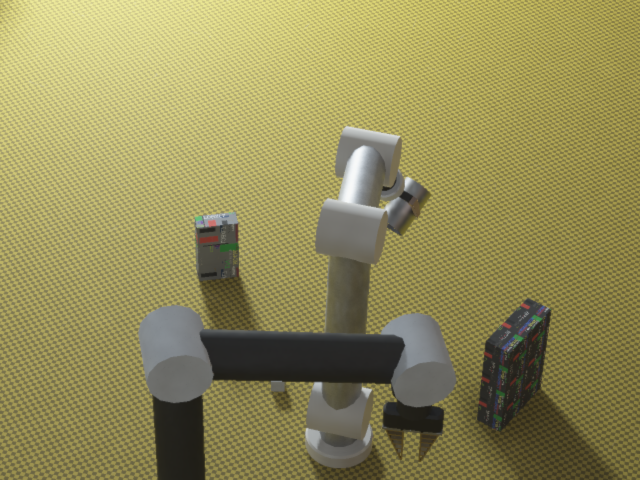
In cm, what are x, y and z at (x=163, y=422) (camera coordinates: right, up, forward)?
(-25.4, -29.6, 298.7)

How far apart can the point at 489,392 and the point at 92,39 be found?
1.63m

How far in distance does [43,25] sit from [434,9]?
103.4 cm

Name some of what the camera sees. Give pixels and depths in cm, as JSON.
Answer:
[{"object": "mug", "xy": [403, 209], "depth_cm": 392.3}]

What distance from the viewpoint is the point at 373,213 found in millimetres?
3367

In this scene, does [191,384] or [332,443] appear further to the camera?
[332,443]

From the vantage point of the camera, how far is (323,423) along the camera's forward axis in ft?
11.91

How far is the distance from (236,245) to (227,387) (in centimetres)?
35.4

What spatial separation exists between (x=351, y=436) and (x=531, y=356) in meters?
0.41

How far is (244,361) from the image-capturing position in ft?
9.59

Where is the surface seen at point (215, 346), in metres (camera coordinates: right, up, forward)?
(-0.165, -0.169, 2.912)

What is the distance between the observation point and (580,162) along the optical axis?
14.542 ft

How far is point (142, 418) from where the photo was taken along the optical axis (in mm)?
3778

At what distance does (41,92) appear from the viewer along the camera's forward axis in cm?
460.1

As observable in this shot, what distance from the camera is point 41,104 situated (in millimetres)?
4564

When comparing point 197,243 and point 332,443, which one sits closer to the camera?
point 332,443

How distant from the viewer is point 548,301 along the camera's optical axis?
4064 mm

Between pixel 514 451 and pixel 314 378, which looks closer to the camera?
pixel 314 378
